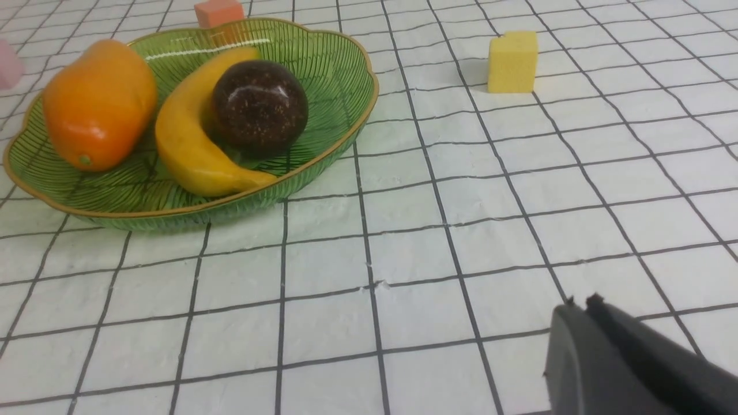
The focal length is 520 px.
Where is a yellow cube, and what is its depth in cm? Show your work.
Position in the image: (513, 60)
Edge pixels: (513, 31), (513, 93)
Size in the image = 93 − 31 = 62 px
Physical size ≈ 4.6 cm
Distance from the camera = focal length × physical size ÷ size in the image = 520 × 4.6 ÷ 62 = 38.6 cm
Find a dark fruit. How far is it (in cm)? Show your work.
Position in the image: (259, 104)
Edge pixels: (219, 78), (298, 136)
Size in the image = √((298 − 219)² + (136 − 78)²) = 98 px
Physical size ≈ 6.1 cm
Distance from the camera = focal length × physical size ÷ size in the image = 520 × 6.1 ÷ 98 = 32.4 cm
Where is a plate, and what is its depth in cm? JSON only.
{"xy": [346, 109], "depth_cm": 39.2}
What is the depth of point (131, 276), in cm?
29.8
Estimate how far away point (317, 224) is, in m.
0.316
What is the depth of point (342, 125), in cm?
38.2
